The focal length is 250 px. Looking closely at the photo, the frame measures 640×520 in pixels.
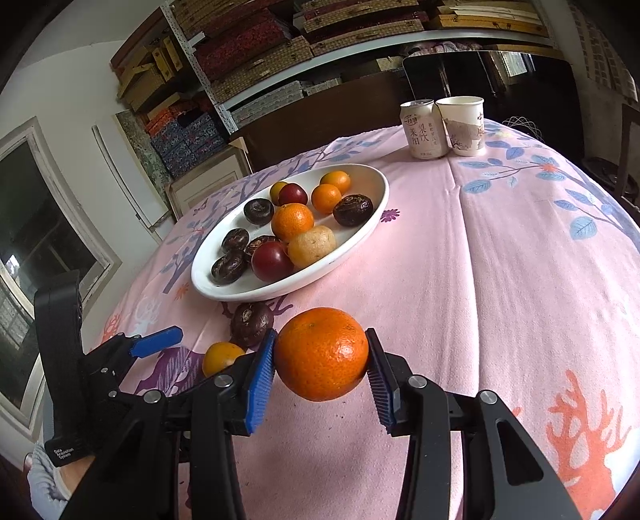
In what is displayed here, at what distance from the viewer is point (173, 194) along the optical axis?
1.293 m

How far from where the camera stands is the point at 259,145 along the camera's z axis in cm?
111.2

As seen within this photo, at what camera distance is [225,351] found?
0.168 m

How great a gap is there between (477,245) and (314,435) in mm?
188

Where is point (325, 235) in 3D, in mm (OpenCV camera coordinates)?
(3, -31, 201)

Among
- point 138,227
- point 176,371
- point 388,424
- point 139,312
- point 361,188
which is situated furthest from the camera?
point 138,227

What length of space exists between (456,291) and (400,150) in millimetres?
322

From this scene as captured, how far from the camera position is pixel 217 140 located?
3.900ft

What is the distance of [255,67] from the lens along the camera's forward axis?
82.6cm

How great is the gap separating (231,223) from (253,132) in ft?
3.226

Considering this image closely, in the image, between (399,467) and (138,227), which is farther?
(138,227)

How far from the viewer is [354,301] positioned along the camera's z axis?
0.634 feet

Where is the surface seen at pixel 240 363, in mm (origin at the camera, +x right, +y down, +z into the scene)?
(-31, 35, 86)

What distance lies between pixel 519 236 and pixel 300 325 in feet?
0.626

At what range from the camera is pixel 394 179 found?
0.310 metres

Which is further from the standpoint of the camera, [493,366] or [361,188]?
[361,188]

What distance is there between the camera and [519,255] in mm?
147

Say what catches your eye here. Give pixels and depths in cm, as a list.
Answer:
- drink can [424, 128]: 28.7 cm
- yellow fruit [221, 356]: 16.4 cm
- white plate [307, 275]: 18.3 cm
- orange tangerine [321, 353]: 8.9 cm
- dark brown fruit [251, 323]: 19.2 cm
- paper cup [464, 125]: 25.0 cm
